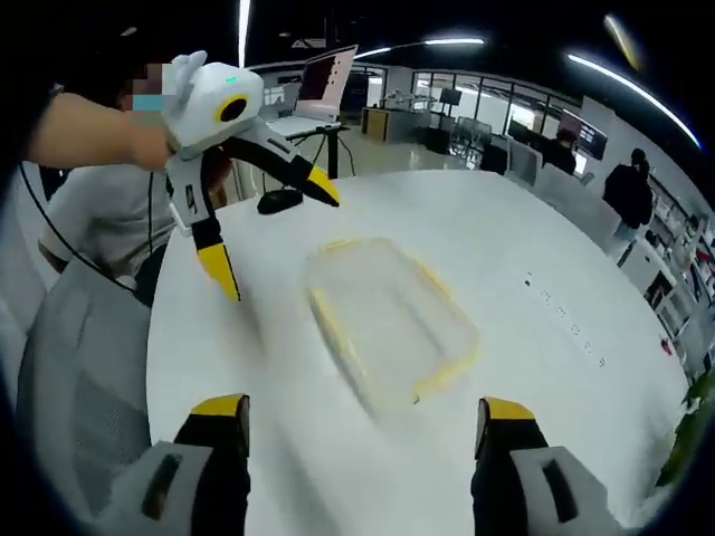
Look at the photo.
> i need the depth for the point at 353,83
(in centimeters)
376.4 centimeters
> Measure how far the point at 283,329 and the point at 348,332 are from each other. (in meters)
0.077 meters
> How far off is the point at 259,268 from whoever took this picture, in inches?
13.2 inches
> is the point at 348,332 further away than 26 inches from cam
nope
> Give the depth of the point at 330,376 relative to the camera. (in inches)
8.9 inches
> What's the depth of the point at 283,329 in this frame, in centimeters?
26.4 centimeters
